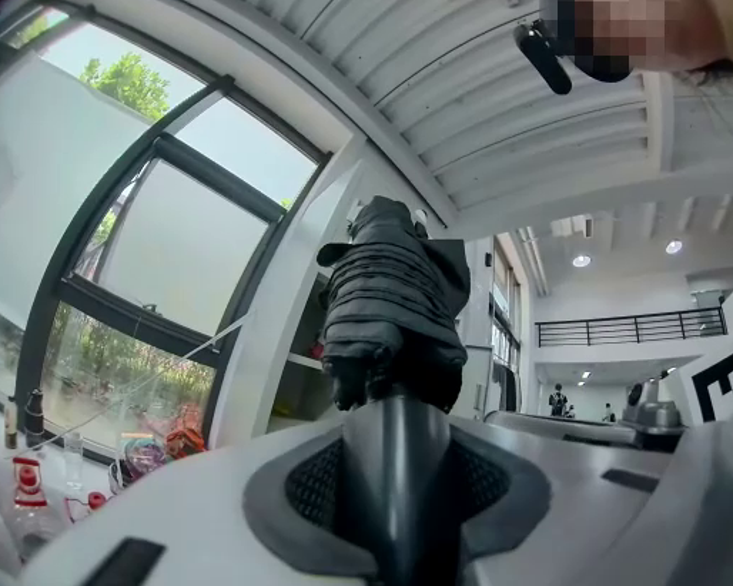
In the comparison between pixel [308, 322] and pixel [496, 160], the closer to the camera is pixel [308, 322].
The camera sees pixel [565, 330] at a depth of 4.40 meters.
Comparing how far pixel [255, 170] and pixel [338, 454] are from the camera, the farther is pixel [255, 170].
